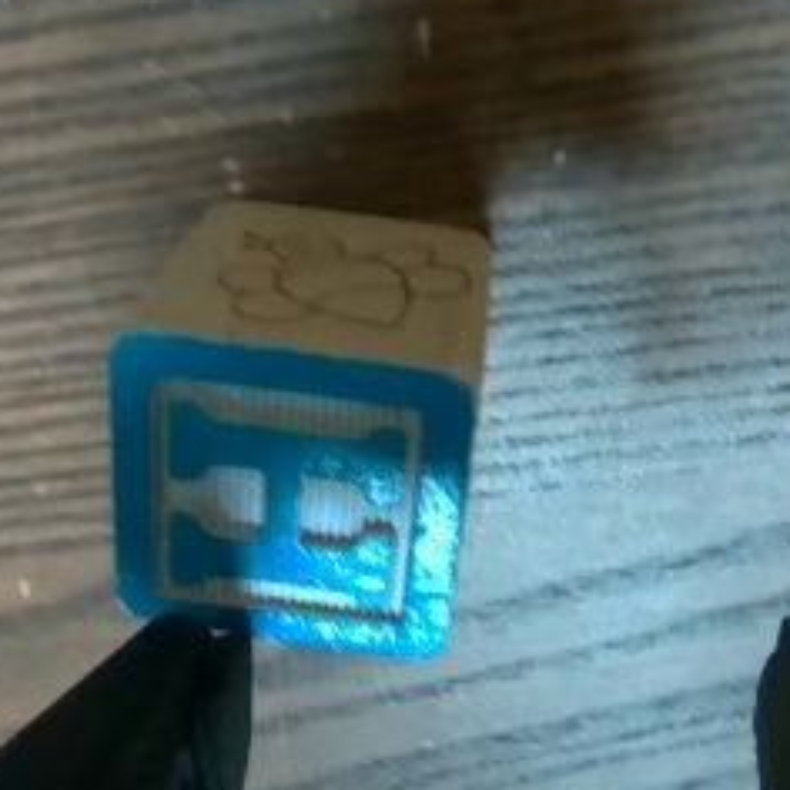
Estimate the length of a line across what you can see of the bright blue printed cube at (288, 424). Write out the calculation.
Actual span ≈ 2.8 cm
Endpoints: (113, 403), (468, 446)
Span in the image = sqrt((468 - 113)^2 + (446 - 403)^2) = 358 px
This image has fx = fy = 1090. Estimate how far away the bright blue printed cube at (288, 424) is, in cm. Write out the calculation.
Depth = focal length * actual span / span in the image = 1090 * 2.8 / 358 = 8.5 cm
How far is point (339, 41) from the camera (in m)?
0.105
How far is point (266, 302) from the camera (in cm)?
9.1
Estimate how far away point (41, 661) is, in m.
0.141
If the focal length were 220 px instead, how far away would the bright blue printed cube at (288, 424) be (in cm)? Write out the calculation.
Depth = focal length * actual span / span in the image = 220 * 2.8 / 358 = 1.7 cm
